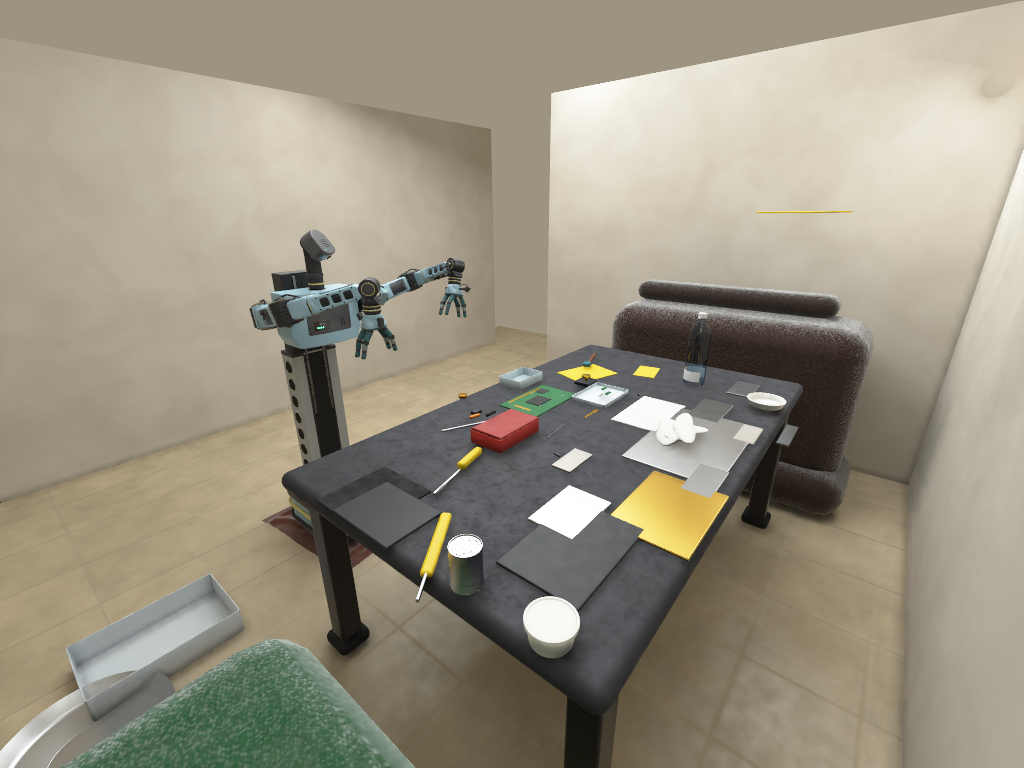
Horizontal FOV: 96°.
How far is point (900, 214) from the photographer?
7.672 feet

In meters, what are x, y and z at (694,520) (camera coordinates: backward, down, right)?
(-1.172, 0.349, 0.467)

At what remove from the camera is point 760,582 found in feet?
6.419

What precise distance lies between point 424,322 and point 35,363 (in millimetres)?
2781

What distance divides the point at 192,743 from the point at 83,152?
3225 mm

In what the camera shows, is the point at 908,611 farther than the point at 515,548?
Yes

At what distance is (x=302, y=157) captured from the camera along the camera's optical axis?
11.125 feet

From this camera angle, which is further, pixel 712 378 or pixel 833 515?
pixel 833 515

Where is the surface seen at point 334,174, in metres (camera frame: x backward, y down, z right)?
(-3.602, -1.647, -1.396)

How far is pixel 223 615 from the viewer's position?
1816 mm

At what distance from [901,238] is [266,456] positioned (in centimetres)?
387.9

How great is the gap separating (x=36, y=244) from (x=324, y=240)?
6.091 feet

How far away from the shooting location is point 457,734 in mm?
1398

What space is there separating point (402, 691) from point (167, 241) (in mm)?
2959

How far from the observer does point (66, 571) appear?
2054 mm

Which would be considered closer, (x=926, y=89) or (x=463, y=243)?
(x=926, y=89)

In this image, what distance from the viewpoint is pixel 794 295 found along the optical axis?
2.438 m

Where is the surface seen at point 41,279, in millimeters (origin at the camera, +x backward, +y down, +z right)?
(-2489, -568, -2557)

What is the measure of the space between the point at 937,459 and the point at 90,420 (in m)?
4.490

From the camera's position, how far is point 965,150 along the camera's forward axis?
2.136 metres

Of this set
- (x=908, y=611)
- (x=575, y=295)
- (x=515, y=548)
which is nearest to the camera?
(x=515, y=548)

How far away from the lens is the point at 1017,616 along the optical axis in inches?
33.99

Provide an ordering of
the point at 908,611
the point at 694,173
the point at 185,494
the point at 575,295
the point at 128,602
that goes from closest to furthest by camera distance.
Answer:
1. the point at 908,611
2. the point at 128,602
3. the point at 185,494
4. the point at 694,173
5. the point at 575,295
